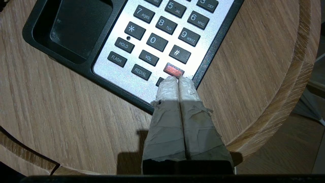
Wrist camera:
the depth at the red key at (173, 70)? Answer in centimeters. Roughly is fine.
Roughly 13 centimeters.

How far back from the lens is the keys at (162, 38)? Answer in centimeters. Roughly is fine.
Estimated at 13 centimeters.

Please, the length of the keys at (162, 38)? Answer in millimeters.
It's about 15 millimeters long.

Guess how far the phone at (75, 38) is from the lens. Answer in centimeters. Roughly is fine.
About 14 centimeters from the camera.

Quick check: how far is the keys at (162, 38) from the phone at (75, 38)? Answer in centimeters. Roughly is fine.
Roughly 8 centimeters in a straight line.

